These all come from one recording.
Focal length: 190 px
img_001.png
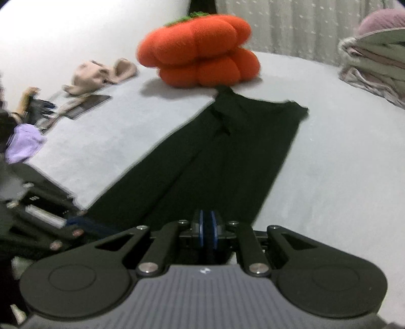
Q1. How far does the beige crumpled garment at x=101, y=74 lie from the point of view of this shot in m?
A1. About 0.710m from the camera.

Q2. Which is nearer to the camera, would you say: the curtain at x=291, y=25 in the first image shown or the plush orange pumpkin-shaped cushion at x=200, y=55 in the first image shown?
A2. It's the plush orange pumpkin-shaped cushion.

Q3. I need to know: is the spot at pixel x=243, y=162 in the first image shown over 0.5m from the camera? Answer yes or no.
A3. No.

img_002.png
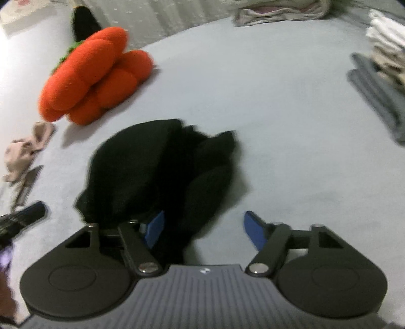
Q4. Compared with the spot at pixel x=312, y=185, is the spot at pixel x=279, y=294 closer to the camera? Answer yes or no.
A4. Yes.

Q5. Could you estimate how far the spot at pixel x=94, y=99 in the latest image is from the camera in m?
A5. The depth is 0.459m.

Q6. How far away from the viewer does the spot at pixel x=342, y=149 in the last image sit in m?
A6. It's about 0.211m away.

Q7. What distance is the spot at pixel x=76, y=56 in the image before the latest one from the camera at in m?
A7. About 1.142m from the camera.

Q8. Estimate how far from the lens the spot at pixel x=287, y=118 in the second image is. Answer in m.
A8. Around 0.289m.

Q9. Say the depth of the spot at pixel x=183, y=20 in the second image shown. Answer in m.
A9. I'd estimate 1.813m.

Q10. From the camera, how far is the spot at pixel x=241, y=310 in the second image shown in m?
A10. Estimated at 0.040m.

